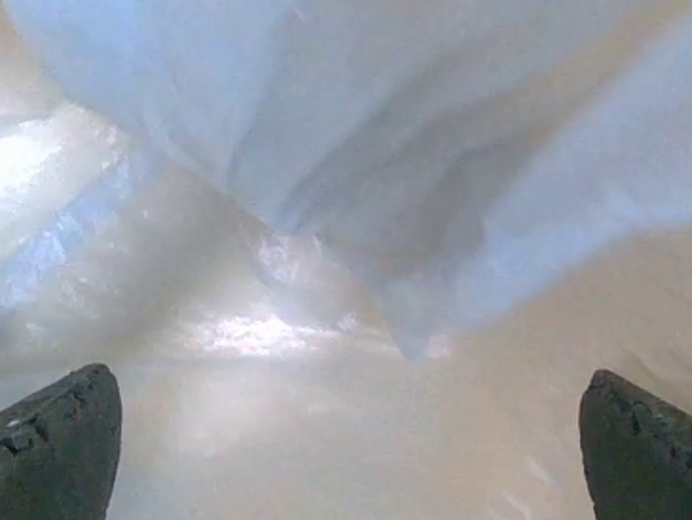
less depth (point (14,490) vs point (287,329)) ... Point (14,490)
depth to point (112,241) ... 201 mm
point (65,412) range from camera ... 120 mm
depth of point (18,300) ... 198 mm
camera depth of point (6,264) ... 196 mm
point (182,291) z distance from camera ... 206 mm
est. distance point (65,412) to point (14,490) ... 19 mm
